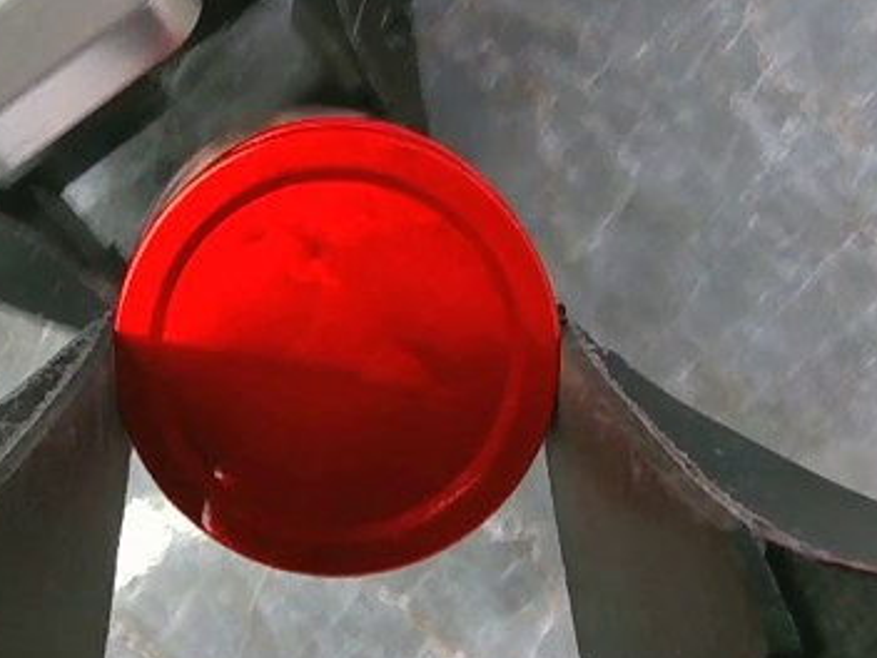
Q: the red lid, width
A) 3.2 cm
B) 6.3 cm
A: B) 6.3 cm
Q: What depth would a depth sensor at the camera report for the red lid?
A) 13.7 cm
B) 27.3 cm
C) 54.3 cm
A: A) 13.7 cm
